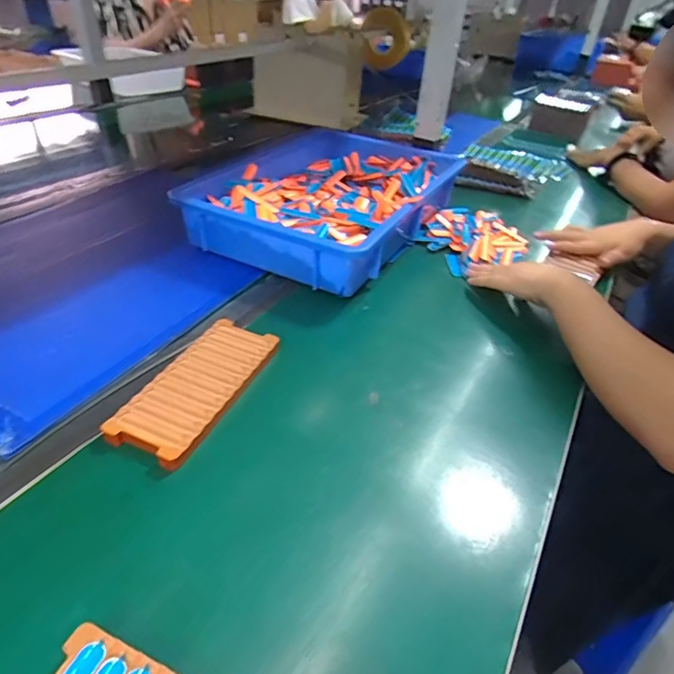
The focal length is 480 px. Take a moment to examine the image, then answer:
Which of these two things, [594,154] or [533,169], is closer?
[533,169]

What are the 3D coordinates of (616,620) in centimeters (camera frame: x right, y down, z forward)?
(41.8, 42.4, 71.6)

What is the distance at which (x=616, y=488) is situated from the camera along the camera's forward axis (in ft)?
2.028

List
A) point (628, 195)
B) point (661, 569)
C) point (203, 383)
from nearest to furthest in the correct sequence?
point (203, 383), point (661, 569), point (628, 195)

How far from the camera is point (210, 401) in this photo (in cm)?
43.1

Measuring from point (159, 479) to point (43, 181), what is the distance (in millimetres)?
776

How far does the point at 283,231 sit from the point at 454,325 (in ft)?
0.780

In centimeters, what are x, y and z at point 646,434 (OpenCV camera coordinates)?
(27.7, 8.7, 42.8)

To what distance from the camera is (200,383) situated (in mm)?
446

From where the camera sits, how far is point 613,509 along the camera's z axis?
2.082ft

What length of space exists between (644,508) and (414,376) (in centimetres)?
37.4

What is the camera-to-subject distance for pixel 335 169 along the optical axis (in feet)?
2.915

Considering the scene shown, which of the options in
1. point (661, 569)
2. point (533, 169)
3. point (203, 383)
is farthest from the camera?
point (533, 169)

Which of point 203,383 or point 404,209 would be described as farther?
point 404,209

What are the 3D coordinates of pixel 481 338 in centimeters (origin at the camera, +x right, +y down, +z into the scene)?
(17.3, 0.2, 57.1)

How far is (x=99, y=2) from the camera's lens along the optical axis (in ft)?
6.006

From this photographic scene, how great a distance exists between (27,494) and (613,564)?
726mm

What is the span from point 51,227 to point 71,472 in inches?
19.68

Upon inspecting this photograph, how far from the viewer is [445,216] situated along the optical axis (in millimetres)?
802

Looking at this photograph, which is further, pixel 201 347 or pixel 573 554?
pixel 573 554

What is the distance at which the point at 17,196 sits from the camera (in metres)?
0.775

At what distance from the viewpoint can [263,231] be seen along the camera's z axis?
59.6cm

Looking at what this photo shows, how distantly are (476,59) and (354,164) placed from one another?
140.3cm
